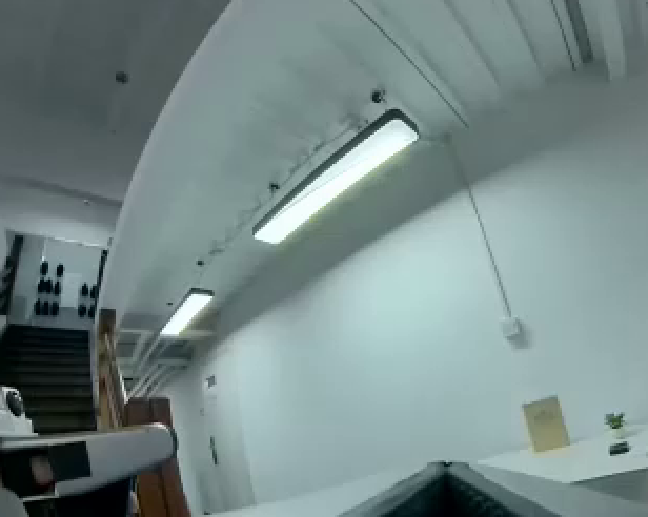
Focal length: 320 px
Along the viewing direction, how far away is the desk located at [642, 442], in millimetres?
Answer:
About 578 millimetres
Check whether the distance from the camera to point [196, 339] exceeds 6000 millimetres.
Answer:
No
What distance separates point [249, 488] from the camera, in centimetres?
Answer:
About 317.1 centimetres
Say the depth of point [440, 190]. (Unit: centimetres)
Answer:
About 189.6 centimetres
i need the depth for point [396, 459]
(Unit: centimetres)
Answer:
About 172.3 centimetres
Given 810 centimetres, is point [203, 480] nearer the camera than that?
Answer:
Yes
